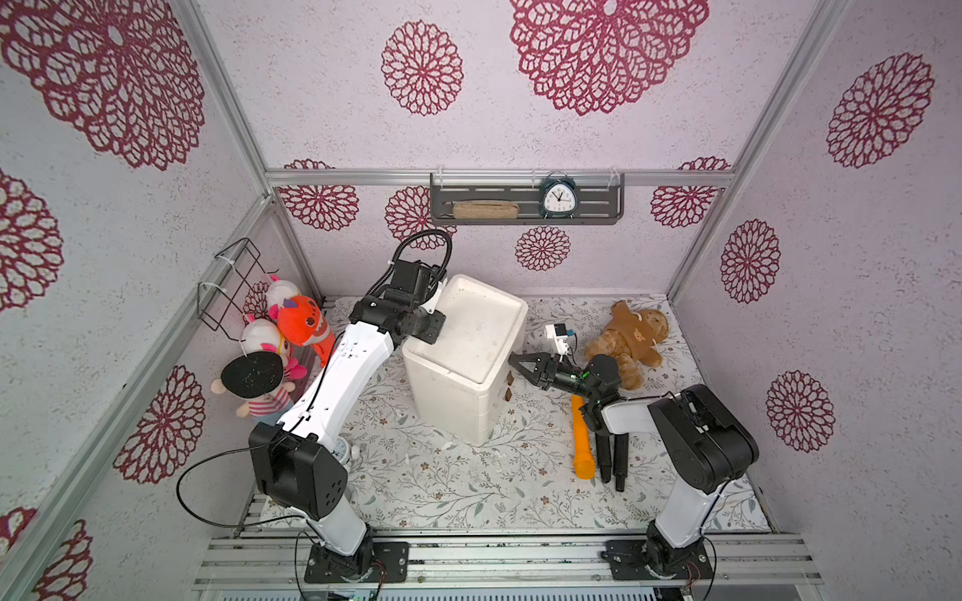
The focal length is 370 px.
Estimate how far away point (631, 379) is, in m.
0.942
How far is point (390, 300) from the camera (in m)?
0.618
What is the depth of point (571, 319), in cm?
119.0
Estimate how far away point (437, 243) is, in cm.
112.9
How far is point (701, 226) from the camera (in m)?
1.074
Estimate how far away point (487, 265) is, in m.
1.201
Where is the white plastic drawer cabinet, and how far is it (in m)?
(460, 383), 0.737 m
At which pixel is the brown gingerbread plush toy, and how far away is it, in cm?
(630, 338), 102.4 cm
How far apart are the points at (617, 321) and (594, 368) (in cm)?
40.9
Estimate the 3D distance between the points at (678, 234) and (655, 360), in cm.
38.6
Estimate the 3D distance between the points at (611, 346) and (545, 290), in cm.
35.5
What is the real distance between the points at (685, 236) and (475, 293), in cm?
68.3
